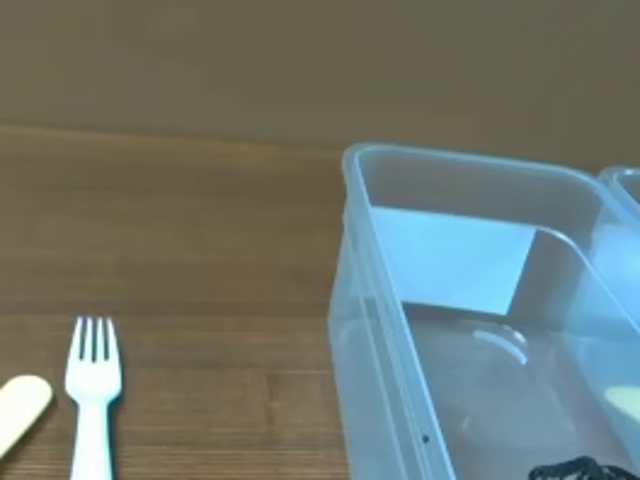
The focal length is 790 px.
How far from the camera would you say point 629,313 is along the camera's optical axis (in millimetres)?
388

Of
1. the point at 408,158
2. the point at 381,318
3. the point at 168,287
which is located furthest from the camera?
the point at 168,287

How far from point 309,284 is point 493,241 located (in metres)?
0.10

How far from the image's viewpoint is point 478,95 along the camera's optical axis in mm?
643

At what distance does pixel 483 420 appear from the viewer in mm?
392

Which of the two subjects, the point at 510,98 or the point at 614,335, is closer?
the point at 614,335

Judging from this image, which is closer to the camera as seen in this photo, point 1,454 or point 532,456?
point 1,454

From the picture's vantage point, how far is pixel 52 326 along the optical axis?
0.39 metres

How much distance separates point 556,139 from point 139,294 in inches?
15.87

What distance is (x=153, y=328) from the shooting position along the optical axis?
401 mm

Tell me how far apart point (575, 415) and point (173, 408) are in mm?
198

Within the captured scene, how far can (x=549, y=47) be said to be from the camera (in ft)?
2.08

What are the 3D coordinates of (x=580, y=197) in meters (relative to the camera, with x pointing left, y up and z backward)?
(-0.129, 0.022, -0.418)

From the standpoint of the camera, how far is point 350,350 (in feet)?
1.24

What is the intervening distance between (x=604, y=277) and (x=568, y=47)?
284 millimetres

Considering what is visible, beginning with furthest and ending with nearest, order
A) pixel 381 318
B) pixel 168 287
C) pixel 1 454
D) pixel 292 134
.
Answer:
pixel 292 134 → pixel 168 287 → pixel 1 454 → pixel 381 318

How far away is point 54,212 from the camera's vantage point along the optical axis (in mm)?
479

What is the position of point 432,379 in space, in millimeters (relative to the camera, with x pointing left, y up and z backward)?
(-55, -70, -410)

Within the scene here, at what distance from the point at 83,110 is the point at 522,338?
1.160ft

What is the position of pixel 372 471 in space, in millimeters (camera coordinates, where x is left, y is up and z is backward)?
(-19, -90, -315)

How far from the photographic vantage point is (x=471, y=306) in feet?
1.50

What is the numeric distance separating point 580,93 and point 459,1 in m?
0.13

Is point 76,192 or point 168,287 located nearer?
point 168,287
